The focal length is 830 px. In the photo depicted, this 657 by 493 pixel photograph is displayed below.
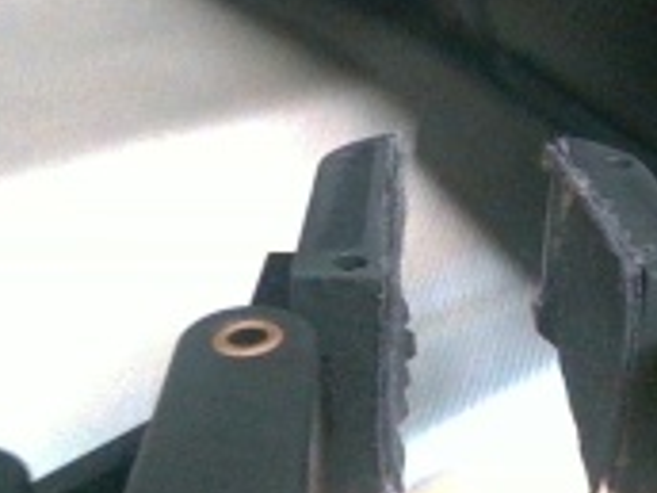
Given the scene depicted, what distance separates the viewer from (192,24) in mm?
188

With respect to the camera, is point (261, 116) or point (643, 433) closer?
point (643, 433)

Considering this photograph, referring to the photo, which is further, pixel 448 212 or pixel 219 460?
pixel 448 212

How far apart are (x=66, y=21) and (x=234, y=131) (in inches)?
1.90

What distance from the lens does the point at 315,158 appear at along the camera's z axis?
0.171 meters

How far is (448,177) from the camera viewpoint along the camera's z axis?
0.164 metres

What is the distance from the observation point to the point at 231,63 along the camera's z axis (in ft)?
0.600

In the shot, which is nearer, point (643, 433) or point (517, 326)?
point (643, 433)

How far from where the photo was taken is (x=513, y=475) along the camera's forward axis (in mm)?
141

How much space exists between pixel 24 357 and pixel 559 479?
0.093 metres

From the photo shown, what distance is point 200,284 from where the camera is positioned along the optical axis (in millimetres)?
155

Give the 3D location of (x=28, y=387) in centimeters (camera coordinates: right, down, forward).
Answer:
(-4.9, 2.3, 14.4)

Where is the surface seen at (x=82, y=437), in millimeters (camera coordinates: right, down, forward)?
(-39, 31, 140)

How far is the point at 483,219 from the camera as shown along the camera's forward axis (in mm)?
162

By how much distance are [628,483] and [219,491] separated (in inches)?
1.69

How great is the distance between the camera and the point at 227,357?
0.071m

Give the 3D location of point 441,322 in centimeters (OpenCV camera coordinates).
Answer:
(2.1, 1.4, 15.4)

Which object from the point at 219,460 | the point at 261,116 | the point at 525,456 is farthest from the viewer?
the point at 261,116

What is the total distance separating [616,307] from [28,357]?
105 millimetres

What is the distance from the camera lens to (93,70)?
17.9cm

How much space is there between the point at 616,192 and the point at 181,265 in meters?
0.091

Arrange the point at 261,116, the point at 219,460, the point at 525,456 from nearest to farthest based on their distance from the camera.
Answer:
the point at 219,460
the point at 525,456
the point at 261,116

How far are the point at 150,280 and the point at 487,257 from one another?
64 millimetres
